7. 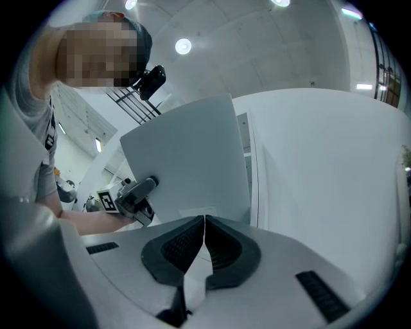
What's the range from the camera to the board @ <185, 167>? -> 183 mm, roughly.
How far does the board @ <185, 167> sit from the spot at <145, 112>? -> Somewhere around 3039 mm.
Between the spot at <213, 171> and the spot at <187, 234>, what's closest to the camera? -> The spot at <187, 234>.
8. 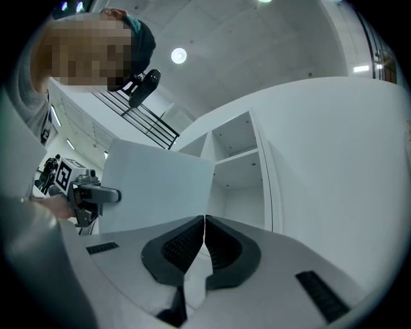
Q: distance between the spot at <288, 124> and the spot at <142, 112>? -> I get 3179 mm.
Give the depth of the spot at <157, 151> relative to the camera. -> It's roughly 191 mm from the lens.
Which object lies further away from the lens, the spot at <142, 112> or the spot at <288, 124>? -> That's the spot at <142, 112>.
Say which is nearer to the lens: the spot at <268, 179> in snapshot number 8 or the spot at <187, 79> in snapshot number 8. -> That would be the spot at <268, 179> in snapshot number 8.
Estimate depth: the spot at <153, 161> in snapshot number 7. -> 183 mm.
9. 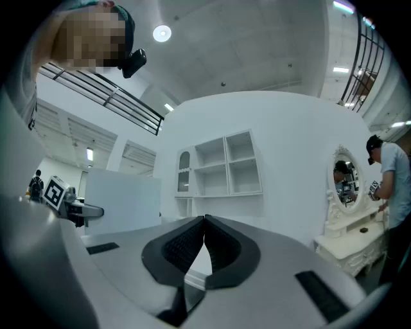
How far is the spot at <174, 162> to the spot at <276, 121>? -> ~1749 mm
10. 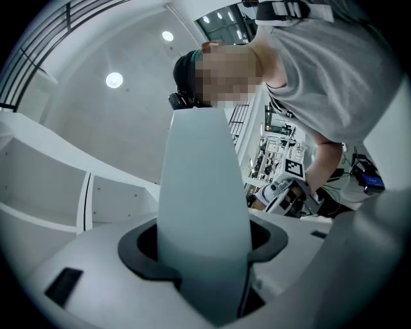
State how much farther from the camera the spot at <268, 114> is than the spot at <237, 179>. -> That's about 4616 mm.
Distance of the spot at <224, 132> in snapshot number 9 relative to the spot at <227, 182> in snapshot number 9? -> It comes to 818 mm.
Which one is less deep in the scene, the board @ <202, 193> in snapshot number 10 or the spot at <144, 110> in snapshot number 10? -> I'd say the board @ <202, 193> in snapshot number 10.
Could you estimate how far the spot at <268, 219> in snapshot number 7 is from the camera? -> Looks like 354 mm.
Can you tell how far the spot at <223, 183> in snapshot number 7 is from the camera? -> The depth is 189 mm.
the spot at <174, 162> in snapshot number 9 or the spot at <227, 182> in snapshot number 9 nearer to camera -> That's the spot at <227, 182> in snapshot number 9.
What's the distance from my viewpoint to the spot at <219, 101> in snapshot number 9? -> The spot at <219, 101> in snapshot number 9 sits about 1644 mm away.
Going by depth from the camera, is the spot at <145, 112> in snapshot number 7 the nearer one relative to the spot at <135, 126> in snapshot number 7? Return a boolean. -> False
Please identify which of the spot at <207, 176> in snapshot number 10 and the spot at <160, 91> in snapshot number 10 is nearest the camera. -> I'd say the spot at <207, 176> in snapshot number 10.
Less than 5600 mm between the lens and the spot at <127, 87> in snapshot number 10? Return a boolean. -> True
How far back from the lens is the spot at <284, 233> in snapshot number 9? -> It's 684 mm away.
